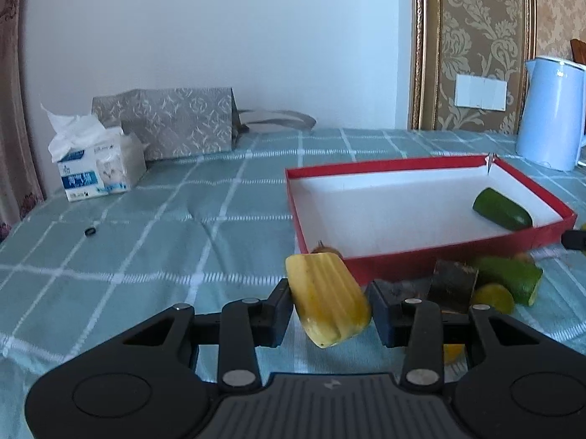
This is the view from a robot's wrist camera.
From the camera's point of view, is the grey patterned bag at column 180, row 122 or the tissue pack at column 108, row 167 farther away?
The more distant is the grey patterned bag.
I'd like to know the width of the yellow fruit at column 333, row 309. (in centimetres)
I'd say 2.9 cm.
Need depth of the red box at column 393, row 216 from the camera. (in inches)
It's roughly 13.5 in from the lens.
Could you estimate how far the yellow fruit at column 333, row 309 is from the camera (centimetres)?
The depth is 12.3 cm.
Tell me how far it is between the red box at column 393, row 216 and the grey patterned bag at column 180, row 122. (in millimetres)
Roughly 413 mm in a straight line.
